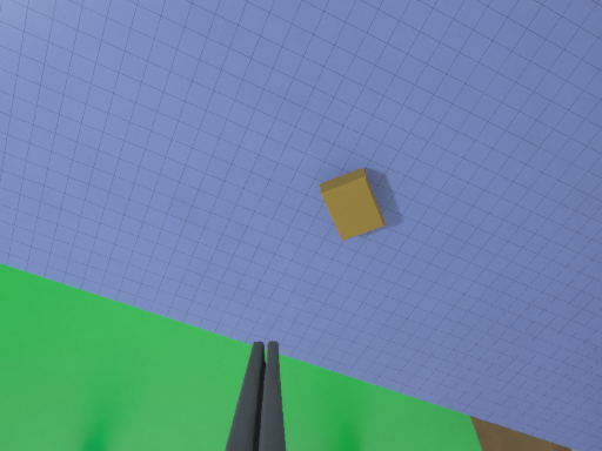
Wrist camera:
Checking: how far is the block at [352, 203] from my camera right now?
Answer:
About 13.1 in.
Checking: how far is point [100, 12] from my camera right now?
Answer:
About 11.2 in.
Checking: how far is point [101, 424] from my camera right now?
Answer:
About 68.5 in.
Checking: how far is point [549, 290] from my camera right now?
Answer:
About 15.7 in.
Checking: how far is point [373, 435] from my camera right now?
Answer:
About 70.2 in.
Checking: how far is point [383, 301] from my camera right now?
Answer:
About 15.9 in.
